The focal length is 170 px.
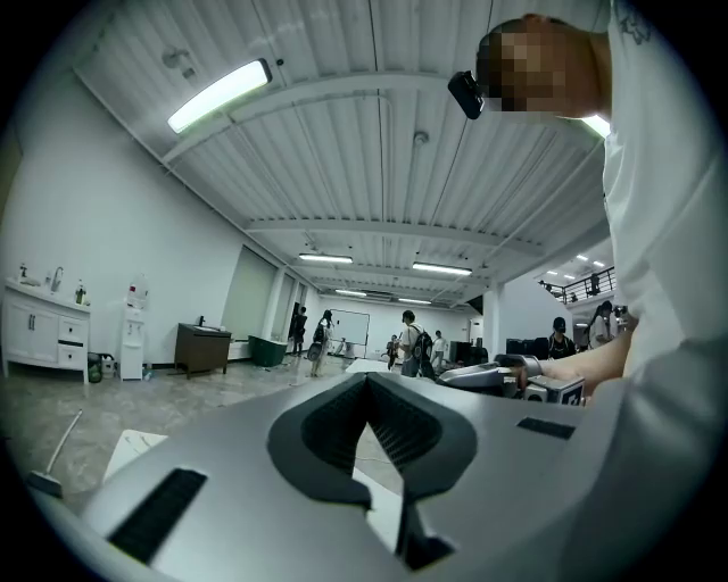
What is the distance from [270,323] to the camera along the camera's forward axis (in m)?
4.554

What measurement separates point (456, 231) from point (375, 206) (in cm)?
136.9

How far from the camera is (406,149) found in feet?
4.754

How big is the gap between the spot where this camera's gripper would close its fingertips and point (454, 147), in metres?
2.089

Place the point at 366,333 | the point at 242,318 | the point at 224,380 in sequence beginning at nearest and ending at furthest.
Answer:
1. the point at 224,380
2. the point at 242,318
3. the point at 366,333

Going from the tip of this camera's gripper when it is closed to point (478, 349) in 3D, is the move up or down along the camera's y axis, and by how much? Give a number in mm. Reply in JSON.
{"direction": "down", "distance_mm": 1092}

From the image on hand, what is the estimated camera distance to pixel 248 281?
3783 millimetres

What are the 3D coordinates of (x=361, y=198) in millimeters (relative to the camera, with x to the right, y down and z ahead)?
(-46, -1301, 2283)

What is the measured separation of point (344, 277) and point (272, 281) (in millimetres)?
2160

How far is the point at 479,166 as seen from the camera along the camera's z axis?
142.2 cm

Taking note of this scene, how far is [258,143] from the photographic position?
1444 mm

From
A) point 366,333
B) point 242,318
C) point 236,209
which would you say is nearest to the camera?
point 236,209

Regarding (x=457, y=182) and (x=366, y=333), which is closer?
(x=457, y=182)

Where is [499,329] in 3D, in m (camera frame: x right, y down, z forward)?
(3.298, 0.975, 3.493)

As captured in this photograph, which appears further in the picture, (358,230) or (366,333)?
(366,333)

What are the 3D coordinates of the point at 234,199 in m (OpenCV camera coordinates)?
(-2.305, -1.602, 2.425)

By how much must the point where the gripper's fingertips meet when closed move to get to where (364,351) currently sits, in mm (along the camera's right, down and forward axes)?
(-3, 1741, 4619)

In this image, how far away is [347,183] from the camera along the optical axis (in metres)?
2.032

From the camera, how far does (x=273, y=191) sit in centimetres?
225.1

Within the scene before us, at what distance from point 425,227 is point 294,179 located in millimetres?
2100

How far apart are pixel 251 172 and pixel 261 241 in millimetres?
2058

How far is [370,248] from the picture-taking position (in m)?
3.689

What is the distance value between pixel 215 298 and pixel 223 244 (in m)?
1.069

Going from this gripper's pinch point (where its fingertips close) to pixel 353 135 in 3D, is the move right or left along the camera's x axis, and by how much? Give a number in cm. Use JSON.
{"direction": "left", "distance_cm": 12.0}

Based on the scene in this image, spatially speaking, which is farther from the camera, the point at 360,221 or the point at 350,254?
the point at 350,254

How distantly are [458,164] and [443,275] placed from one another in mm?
3120

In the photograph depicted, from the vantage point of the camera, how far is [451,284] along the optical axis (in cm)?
460.7
